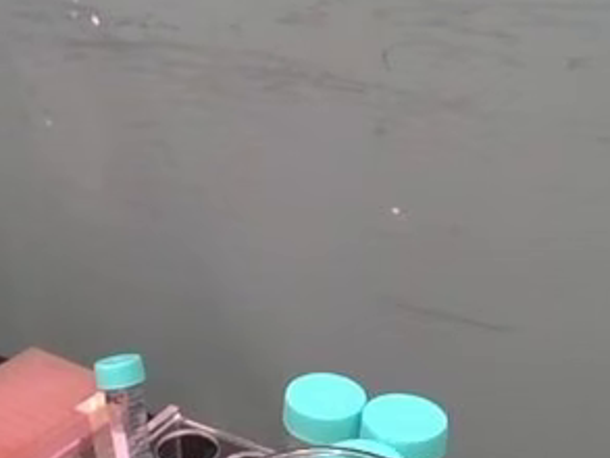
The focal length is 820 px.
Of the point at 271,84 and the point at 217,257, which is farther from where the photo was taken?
the point at 217,257

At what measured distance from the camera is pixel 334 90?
703mm

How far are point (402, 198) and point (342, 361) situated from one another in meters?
0.186

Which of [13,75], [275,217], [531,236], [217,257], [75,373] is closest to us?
[75,373]

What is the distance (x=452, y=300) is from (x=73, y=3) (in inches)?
18.36

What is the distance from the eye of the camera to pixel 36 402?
0.444 metres

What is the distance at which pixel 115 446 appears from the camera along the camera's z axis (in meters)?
0.356

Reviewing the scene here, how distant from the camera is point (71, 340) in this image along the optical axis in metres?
1.003

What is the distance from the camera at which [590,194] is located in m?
0.628

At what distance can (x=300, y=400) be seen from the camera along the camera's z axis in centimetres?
33.0

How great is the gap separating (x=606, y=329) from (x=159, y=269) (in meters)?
0.457

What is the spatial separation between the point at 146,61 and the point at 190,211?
0.153m

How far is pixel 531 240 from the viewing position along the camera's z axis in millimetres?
662

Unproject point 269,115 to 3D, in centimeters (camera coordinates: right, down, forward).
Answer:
(-3.2, -10.1, 74.4)

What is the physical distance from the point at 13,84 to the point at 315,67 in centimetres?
37.9

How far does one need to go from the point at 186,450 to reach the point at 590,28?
402 millimetres

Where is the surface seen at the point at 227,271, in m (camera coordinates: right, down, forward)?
(-0.079, 0.044, 0.832)

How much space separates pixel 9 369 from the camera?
0.477 m

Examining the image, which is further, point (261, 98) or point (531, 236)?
point (261, 98)

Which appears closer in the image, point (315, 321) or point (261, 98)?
point (261, 98)

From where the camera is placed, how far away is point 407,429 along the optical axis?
31.2 centimetres

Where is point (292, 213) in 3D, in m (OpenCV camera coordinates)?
(-0.012, -0.014, 0.767)

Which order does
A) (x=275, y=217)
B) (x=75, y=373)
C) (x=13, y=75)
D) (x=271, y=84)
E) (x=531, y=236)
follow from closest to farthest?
(x=75, y=373), (x=531, y=236), (x=271, y=84), (x=275, y=217), (x=13, y=75)
